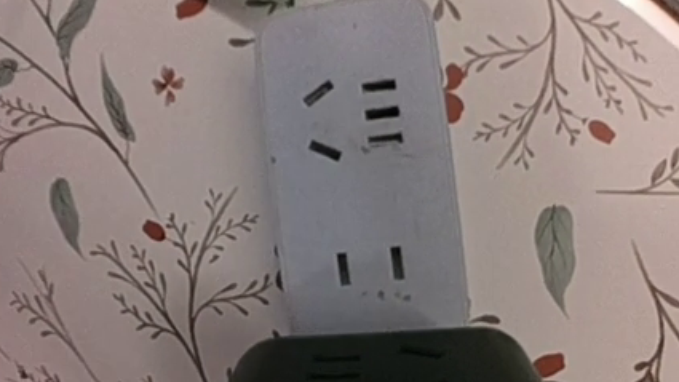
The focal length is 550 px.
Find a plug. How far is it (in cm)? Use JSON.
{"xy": [350, 67], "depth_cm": 12.2}
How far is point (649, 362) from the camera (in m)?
0.153
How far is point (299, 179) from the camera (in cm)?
12.6
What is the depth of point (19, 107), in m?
0.156
